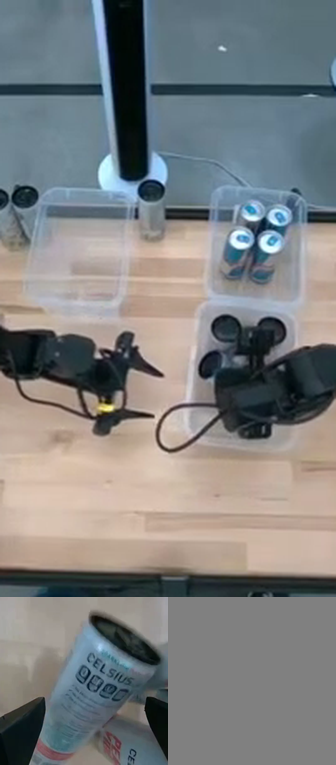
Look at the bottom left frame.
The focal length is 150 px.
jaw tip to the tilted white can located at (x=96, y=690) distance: 1.9 cm
